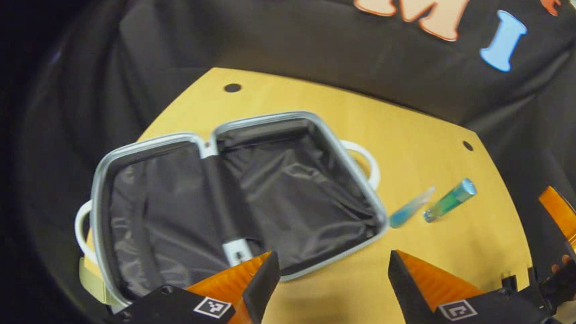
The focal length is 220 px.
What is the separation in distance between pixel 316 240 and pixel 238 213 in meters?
0.133

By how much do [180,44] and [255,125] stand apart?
538mm

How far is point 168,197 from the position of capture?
0.319m

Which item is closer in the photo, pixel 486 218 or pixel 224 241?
pixel 224 241

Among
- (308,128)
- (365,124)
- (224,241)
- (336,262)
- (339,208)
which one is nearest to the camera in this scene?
(224,241)

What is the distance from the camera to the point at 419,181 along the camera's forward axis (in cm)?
44.6

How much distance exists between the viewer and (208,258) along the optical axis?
267mm

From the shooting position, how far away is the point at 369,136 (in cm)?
53.3

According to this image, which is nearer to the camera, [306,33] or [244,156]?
[244,156]

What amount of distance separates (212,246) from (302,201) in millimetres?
178

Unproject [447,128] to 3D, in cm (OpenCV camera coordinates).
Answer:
(58.8, -15.3, 63.8)

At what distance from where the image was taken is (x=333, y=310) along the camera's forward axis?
0.247 m

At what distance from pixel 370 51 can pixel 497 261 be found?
76.0 cm

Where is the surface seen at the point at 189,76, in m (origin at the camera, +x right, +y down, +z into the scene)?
(-0.393, -0.362, 0.703)

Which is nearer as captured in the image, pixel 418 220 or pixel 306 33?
pixel 418 220

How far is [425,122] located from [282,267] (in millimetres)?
686

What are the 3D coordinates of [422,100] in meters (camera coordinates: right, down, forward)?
(0.452, -0.253, 0.611)

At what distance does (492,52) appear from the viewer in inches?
14.14

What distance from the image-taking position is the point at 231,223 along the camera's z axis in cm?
26.0

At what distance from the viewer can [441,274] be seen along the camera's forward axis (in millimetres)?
80

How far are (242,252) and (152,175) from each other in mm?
236

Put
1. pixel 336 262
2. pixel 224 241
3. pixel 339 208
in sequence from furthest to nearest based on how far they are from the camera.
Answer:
1. pixel 339 208
2. pixel 336 262
3. pixel 224 241

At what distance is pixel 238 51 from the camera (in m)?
0.606
